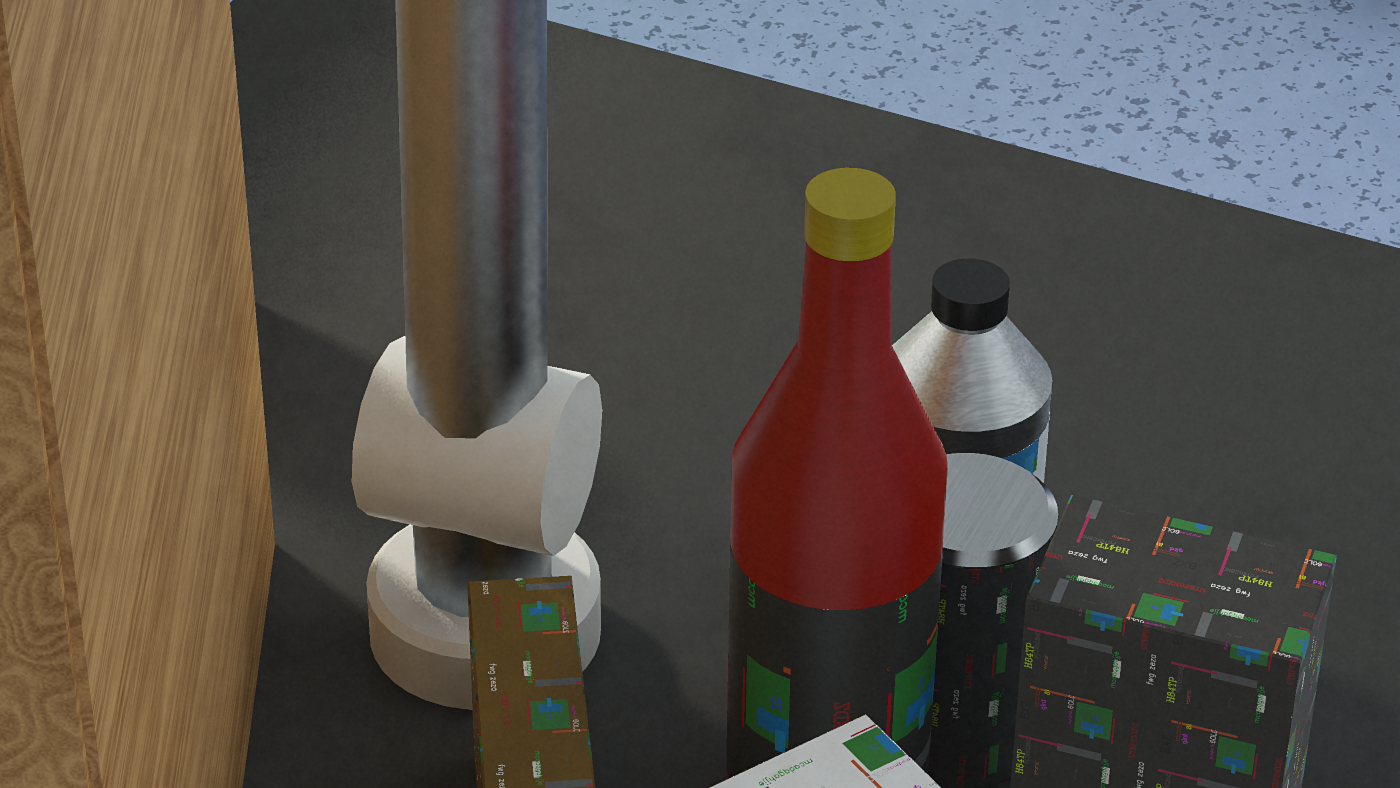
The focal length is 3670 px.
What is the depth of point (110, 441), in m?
1.085
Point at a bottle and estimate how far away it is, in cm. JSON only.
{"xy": [836, 508], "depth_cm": 126.0}
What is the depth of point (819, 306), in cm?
123.6
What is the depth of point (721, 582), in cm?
152.4
